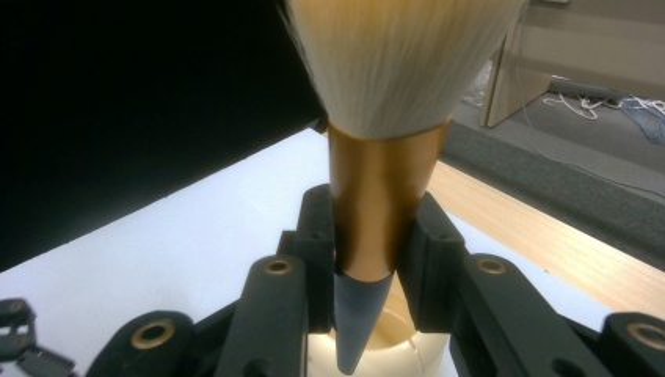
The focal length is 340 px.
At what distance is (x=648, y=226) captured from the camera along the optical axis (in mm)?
1307

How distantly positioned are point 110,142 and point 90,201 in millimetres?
87

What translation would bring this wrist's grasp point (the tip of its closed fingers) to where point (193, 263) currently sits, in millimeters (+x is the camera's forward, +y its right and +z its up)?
(267, -163, -77)

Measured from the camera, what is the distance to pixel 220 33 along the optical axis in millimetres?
468

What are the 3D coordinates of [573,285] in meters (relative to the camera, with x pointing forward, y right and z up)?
(0.349, 0.249, -0.100)

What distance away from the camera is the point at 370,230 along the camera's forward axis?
81mm

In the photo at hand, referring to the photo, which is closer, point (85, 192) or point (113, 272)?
point (113, 272)

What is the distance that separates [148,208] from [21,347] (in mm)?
285

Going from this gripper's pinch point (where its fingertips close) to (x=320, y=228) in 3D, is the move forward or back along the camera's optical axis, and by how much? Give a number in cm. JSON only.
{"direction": "back", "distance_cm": 3.2}

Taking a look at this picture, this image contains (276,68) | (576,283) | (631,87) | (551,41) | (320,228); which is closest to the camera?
(320,228)

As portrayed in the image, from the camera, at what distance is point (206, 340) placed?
62 mm

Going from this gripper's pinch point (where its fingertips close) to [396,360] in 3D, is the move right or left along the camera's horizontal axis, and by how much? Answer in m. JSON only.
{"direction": "right", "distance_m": 0.028}

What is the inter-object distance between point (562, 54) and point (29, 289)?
1881 mm

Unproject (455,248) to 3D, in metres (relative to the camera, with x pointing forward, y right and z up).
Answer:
(0.075, 0.027, -0.013)

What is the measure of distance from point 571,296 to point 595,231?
1372mm

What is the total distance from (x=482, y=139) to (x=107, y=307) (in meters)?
1.881

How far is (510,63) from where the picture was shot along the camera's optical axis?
167.9 cm

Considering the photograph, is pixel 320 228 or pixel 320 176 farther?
pixel 320 176

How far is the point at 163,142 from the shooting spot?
48.9 cm

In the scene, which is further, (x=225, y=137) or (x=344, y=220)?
(x=225, y=137)

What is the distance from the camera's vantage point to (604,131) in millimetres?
1813

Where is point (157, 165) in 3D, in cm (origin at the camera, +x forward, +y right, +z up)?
(49.5, -25.4, 3.3)

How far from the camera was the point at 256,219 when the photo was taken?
426 mm

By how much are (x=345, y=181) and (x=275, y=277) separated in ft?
0.081

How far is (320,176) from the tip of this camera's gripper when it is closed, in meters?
0.370

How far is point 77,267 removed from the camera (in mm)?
384

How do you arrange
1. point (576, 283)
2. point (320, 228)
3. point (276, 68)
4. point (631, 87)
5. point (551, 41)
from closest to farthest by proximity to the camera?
1. point (320, 228)
2. point (576, 283)
3. point (276, 68)
4. point (631, 87)
5. point (551, 41)
